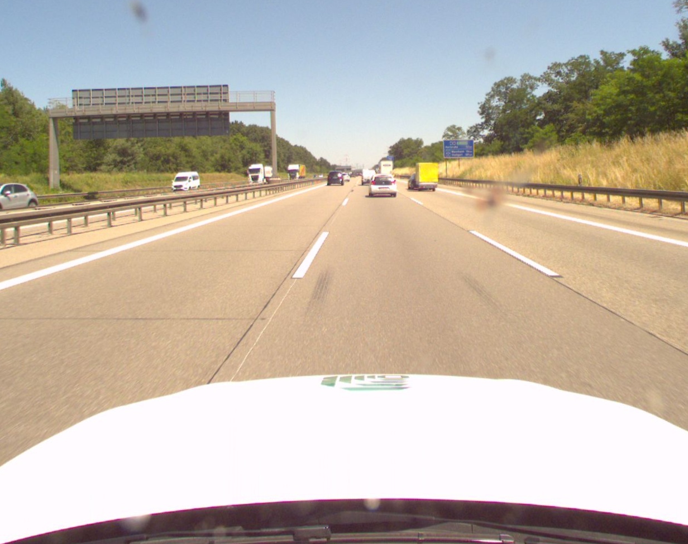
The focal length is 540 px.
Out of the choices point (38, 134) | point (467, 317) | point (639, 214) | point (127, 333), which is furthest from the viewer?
point (38, 134)

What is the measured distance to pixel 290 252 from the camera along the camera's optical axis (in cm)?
1023

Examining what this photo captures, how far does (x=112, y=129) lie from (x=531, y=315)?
50.3m

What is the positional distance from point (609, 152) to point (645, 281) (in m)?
26.7

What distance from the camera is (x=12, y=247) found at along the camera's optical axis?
11.6m

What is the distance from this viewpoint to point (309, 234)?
13075 millimetres

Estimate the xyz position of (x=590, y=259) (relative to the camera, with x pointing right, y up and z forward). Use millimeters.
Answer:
(4088, 227, 8981)

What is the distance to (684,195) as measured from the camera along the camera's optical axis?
16.9 meters

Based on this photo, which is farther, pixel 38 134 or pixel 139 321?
pixel 38 134

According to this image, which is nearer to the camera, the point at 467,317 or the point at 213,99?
the point at 467,317

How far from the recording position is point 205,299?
261 inches

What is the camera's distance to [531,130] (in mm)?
74313

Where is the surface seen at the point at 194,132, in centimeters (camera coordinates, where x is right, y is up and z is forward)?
(-1358, 1255, 4814)

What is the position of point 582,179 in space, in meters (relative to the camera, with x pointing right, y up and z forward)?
(11.31, 4.32, 25.01)

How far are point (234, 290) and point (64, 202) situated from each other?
11.0 m

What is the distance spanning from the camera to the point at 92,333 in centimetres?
526

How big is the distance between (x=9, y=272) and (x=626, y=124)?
48.2 meters

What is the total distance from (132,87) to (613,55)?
6240cm

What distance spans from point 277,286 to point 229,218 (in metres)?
11.2

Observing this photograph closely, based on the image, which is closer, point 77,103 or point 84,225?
point 84,225

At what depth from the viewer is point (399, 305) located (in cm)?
610

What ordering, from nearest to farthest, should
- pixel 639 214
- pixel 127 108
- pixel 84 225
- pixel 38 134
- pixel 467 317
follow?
1. pixel 467 317
2. pixel 84 225
3. pixel 639 214
4. pixel 127 108
5. pixel 38 134

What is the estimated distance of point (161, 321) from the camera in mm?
5658
